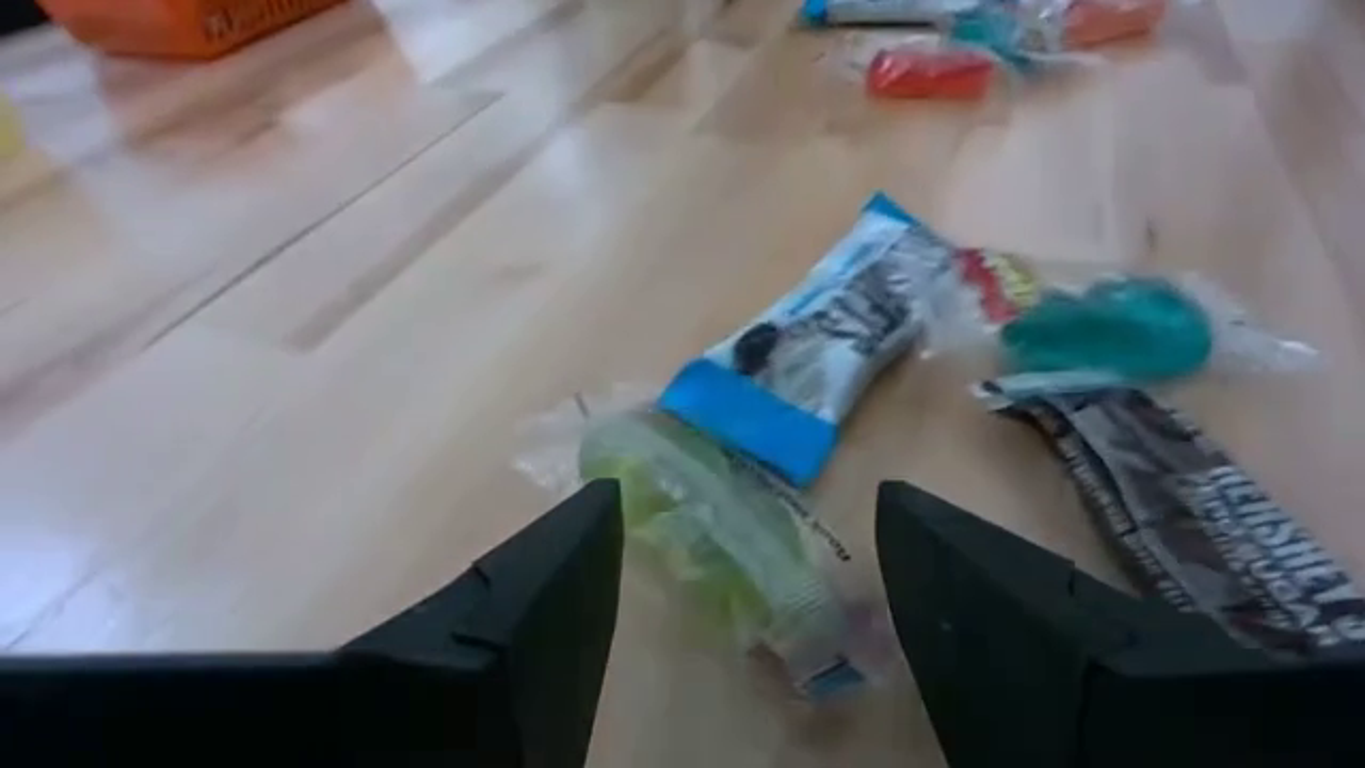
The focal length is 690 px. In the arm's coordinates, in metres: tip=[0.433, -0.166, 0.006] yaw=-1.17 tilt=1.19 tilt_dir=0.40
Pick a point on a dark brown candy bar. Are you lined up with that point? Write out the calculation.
Dark brown candy bar: at (1221, 553)
Spot straight below the gripper: (752, 513)
Gap right in the image ~ 0.068 m
Gap up in the image ~ -0.011 m
Image right, in the arm's axes = (cos(yaw), sin(yaw)) = (cos(-1.17), sin(-1.17)) = (0.390, -0.921)
Image up, in the arm's axes = (-sin(yaw), cos(yaw)) = (0.921, 0.390)
Move = gap right * image right + gap up * image up = 0.068 * (0.390, -0.921) + (-0.011) * (0.921, 0.390) = (0.016, -0.067) m
New position = tip + move = (0.433, -0.166) + (0.016, -0.067) = (0.449, -0.233) m
Distance to move = sqrt(0.016**2 + (-0.067)**2) = 0.069 m
Lined up (within 0.02 m)? 0.069 >= 0.02, so no
